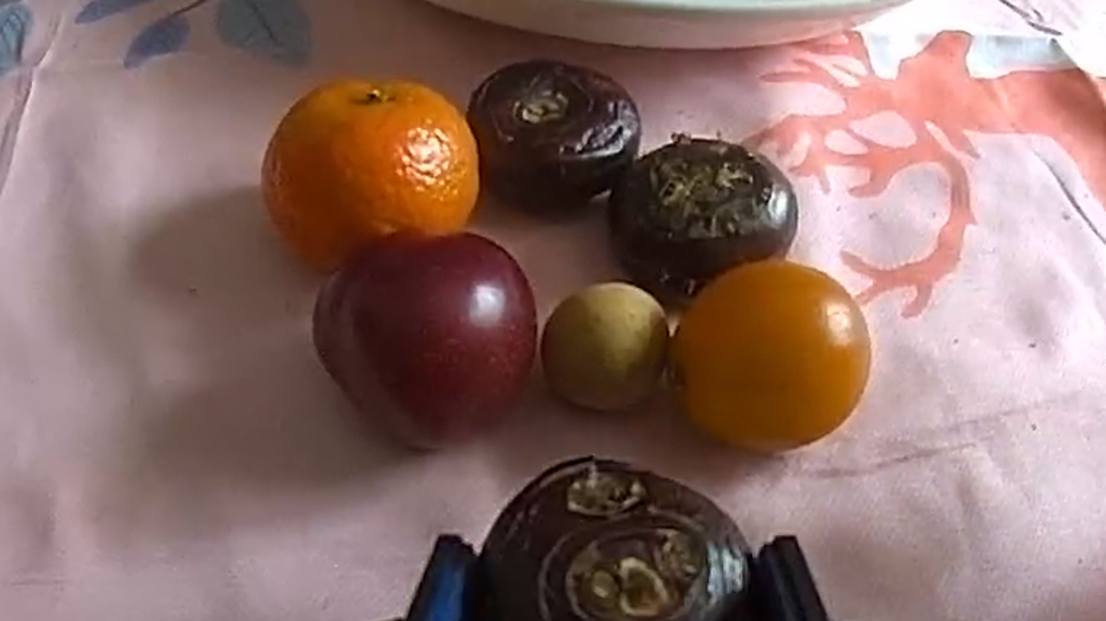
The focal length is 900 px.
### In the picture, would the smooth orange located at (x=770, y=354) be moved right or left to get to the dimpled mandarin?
left

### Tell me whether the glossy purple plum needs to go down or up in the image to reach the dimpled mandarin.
up

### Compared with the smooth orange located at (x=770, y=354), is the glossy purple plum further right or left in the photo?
left

